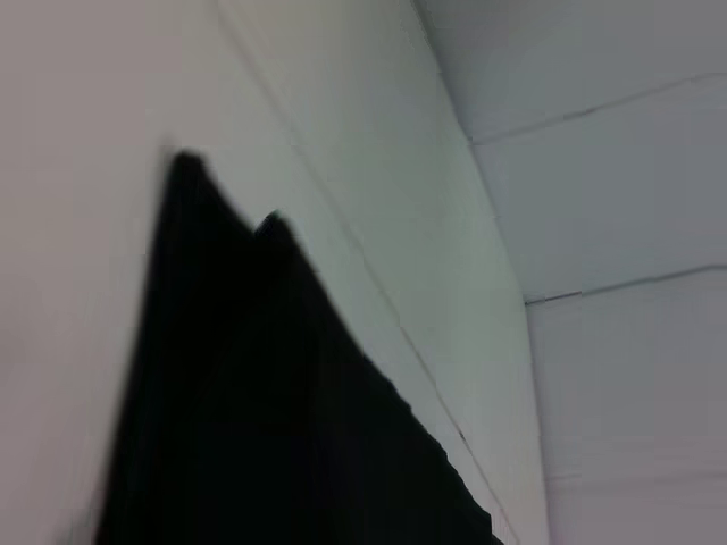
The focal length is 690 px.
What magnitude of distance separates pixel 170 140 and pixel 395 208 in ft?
1.089

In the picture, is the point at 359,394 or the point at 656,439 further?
the point at 656,439

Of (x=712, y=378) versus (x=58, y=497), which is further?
(x=712, y=378)

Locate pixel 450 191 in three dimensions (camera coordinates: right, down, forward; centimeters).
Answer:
(11.9, -10.8, 87.0)

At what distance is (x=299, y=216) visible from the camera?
1.344ft

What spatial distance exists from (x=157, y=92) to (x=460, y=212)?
646 millimetres

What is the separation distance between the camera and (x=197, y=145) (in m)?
0.320

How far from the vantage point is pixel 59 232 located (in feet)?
0.740

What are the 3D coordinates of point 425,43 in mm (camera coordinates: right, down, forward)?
(93, -313, 930)

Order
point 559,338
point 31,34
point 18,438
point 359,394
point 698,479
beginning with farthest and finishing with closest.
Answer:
point 559,338 → point 698,479 → point 359,394 → point 31,34 → point 18,438

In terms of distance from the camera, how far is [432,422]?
580mm

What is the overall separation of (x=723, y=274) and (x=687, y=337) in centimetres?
14.0

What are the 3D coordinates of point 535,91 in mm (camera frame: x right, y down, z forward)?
(261, -271, 1013)

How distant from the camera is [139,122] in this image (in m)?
0.282

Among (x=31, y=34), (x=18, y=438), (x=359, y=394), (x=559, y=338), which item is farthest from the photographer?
(x=559, y=338)

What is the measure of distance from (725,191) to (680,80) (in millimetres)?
229

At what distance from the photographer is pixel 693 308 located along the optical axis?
119.1 cm

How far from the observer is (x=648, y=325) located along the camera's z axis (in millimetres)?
1208

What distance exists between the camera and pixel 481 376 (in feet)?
2.644

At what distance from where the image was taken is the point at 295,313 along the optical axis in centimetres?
35.2

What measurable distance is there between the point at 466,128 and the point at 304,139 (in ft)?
2.190

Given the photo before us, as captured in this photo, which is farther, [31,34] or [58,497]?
[31,34]

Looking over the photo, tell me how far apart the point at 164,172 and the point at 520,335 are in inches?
38.64
